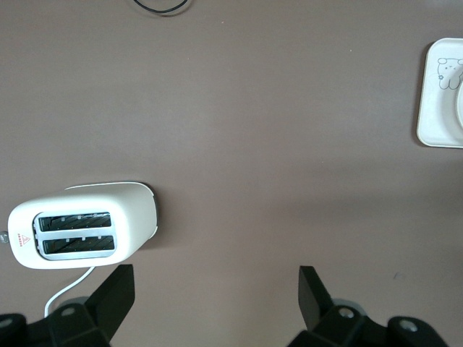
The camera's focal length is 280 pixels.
Query: Point to a toaster, then give the depth in inches. (Use 'NOT_FOUND' if it's out of view.)
Result: (83, 232), 19.8 inches
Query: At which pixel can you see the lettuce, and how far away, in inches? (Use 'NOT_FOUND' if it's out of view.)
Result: NOT_FOUND
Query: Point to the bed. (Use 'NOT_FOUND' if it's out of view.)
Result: NOT_FOUND
